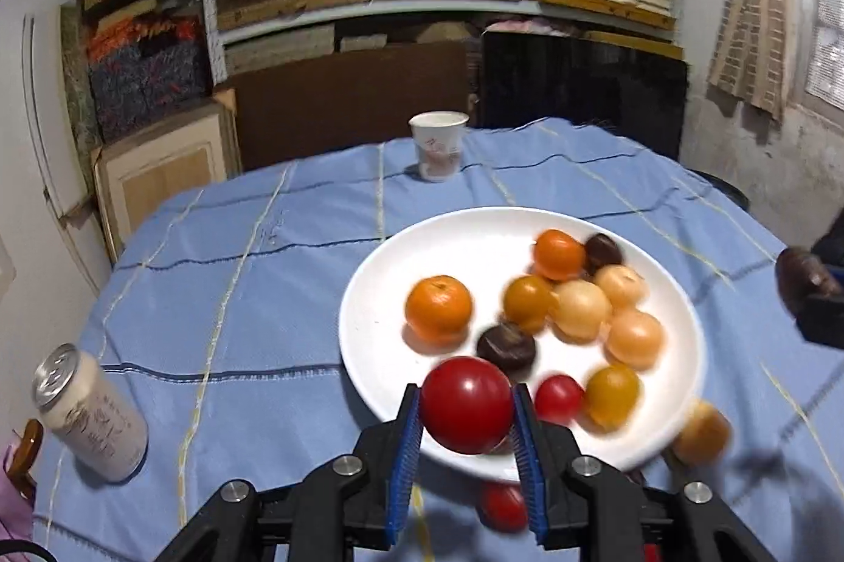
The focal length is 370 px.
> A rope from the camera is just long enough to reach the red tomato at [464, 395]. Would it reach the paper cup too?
no
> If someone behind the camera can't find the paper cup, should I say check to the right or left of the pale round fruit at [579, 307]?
left
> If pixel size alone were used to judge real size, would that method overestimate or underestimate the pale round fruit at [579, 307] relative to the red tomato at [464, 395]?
underestimate
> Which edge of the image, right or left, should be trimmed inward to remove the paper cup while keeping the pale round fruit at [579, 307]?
left
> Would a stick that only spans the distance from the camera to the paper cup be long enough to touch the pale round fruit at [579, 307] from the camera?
yes
